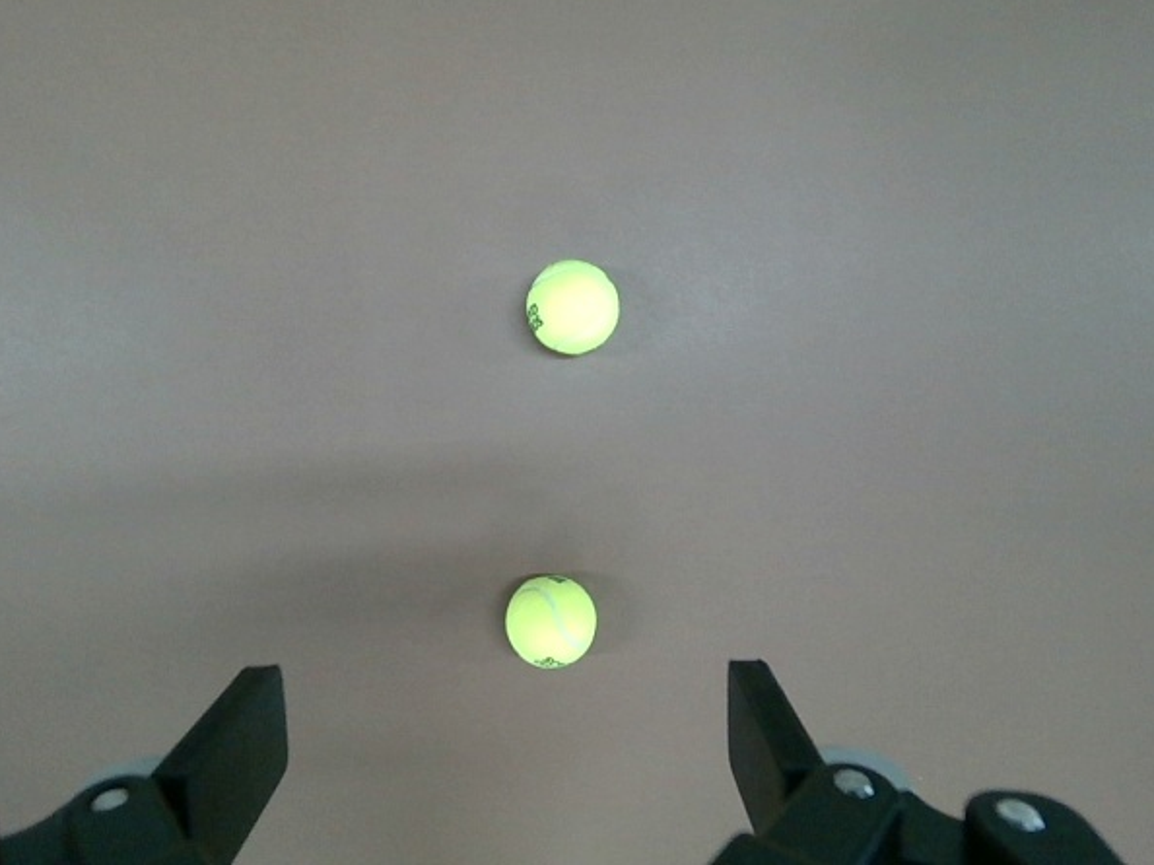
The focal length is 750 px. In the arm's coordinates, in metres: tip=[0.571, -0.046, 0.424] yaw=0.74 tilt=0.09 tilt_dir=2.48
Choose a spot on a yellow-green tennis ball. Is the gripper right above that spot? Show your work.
Yellow-green tennis ball: pixel (548, 622)
Going straight down, the gripper lands at: (546, 462)
Error right in the picture ≈ 0.001 m
Error up in the picture ≈ -0.109 m
Picture right, in the arm's axes = (cos(yaw), sin(yaw)) = (cos(0.74), sin(0.74)) = (0.738, 0.674)
Picture up, in the arm's axes = (-sin(yaw), cos(yaw)) = (-0.674, 0.738)
Move = error right × picture right + error up × picture up = 0.001 × (0.738, 0.674) + (-0.109) × (-0.674, 0.738) = (0.074, -0.080) m
New position = tip + move = (0.571, -0.046) + (0.074, -0.080) = (0.645, -0.126) m
Distance to move = √(0.074² + (-0.080)²) = 0.109 m
Lined up (within 0.02 m)? 0.109 ≥ 0.02, so no
